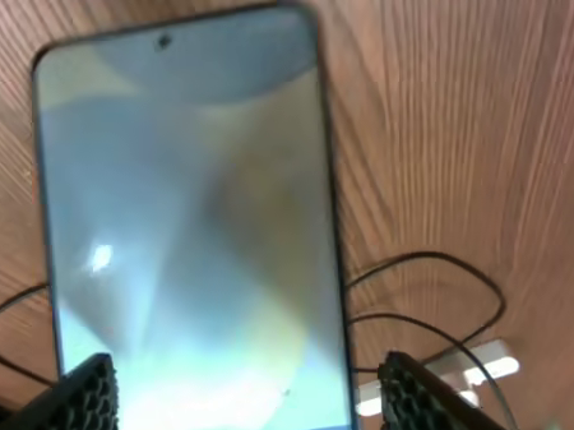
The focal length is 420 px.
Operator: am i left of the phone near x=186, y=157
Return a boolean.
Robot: False
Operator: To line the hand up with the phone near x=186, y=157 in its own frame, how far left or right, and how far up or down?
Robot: Left: 1.2 cm, up: 4.3 cm
